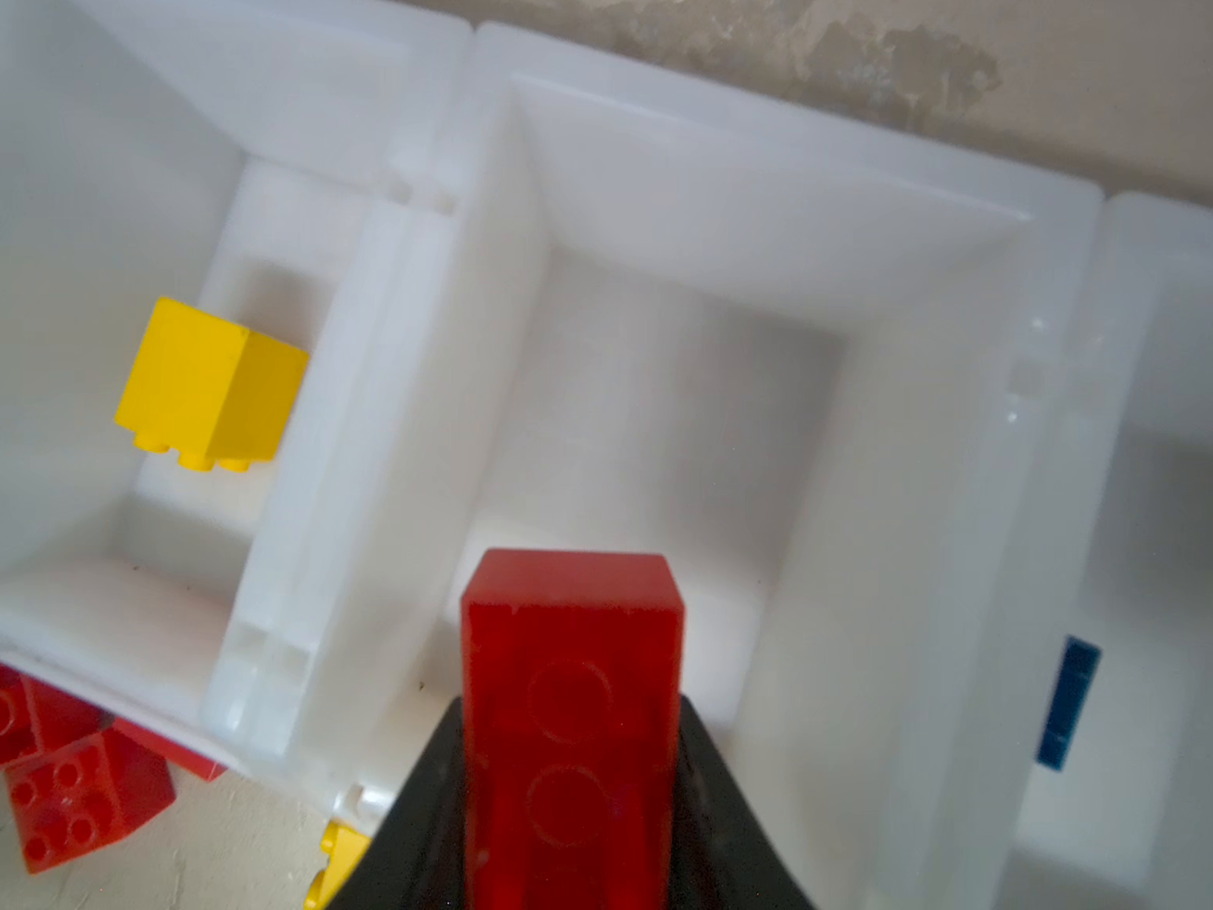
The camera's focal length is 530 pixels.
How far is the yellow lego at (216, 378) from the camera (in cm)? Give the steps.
True span: about 4.3 cm
Edges: (182, 466), (237, 324)
Span in the image = sqrt((237 - 182)^2 + (466 - 324)^2) = 152 px
Distance from the camera = focal length * true span / span in the image = 530 * 4.3 / 152 = 15.0 cm
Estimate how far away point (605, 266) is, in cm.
17.8
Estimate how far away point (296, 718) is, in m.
0.102
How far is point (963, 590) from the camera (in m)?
0.092
